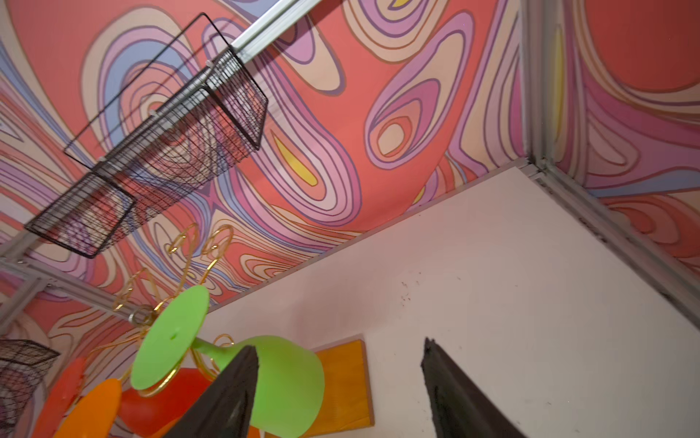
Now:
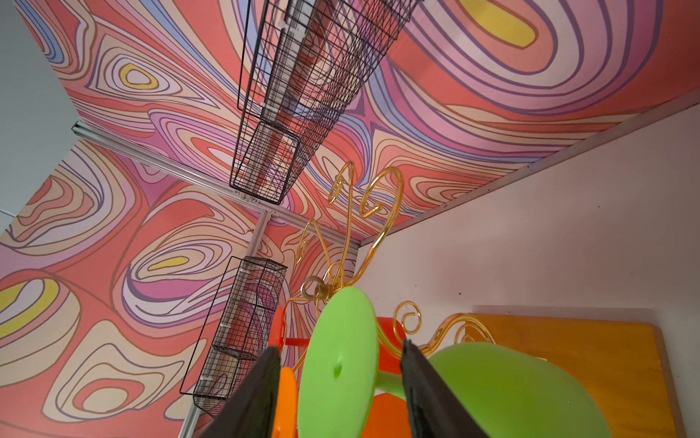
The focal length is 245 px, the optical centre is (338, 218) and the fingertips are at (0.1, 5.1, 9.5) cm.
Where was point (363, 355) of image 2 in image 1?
[194, 323]
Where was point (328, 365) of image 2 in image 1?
[166, 334]
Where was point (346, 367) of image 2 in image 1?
[181, 333]
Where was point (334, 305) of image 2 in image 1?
[179, 300]
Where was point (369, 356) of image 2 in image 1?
[197, 322]
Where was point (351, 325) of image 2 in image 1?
[190, 308]
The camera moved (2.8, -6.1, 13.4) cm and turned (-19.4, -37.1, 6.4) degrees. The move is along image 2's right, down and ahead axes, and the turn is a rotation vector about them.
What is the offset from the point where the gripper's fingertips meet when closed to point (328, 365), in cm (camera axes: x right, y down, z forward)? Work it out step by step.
In image 1: (166, 334)
Lens distortion: small
With the camera's turn undone = (166, 334) rotated by (19.4, 37.1, -6.4) degrees = (359, 237)
Parallax in y = 237 - 365 = -128 px
Pixels from centre = 237 - 218 = 19 px
Depth = (focal length × move down - pixels from centre × move ahead) / parallax = (245 × (-6.1) - 19 × 13.4) / (-128) = (-1494.5 - 254.6) / (-128) = -1749.1 / (-128) = 13.7 cm
Right of the camera ≈ -0.5 cm
Down from the camera ≈ 7.7 cm
From the fingertips = (right, down, depth) - fingertips = (-0.5, 7.7, 13.7) - (0.1, 5.1, 9.5) = (-0.6, 2.6, 4.2) cm
Between the fingers? no
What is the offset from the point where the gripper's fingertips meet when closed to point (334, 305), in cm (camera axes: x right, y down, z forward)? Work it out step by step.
In image 1: (179, 300)
Lens distortion: small
With the camera's turn undone = (179, 300) rotated by (19.4, 37.1, -6.4) degrees = (363, 212)
Parallax in y = 212 - 305 = -93 px
Pixels from centre = 212 - 218 = -6 px
Depth = (focal length × move down - pixels from centre × move ahead) / parallax = (245 × (-6.1) - (-6) × 13.4) / (-93) = (-1494.5 - (-80.4)) / (-93) = -1414.1 / (-93) = 15.2 cm
Right of the camera ≈ -0.2 cm
Down from the camera ≈ 5.0 cm
From the fingertips = (right, down, depth) - fingertips = (-0.2, 5.0, 15.2) - (0.1, 5.1, 9.5) = (-0.3, -0.1, 5.7) cm
Between the fingers? no
